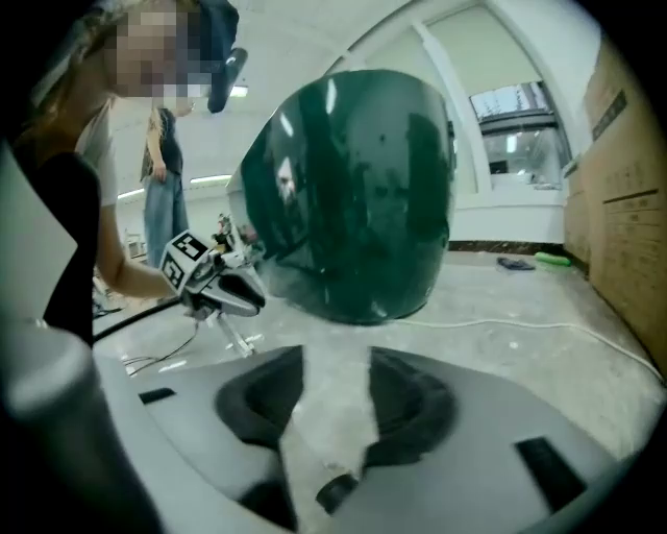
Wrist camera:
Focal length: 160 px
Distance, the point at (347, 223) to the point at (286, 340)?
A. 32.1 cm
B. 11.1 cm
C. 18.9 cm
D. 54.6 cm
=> A
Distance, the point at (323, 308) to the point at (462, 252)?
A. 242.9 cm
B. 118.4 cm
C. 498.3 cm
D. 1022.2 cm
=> B
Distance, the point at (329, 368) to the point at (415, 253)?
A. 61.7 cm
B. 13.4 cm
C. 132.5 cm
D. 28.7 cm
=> D
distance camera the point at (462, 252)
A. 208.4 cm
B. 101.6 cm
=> B
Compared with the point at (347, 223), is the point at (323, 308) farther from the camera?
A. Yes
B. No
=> A
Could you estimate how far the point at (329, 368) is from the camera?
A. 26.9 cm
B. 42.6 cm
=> A
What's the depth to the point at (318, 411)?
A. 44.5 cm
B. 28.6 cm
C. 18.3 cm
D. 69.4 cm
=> C
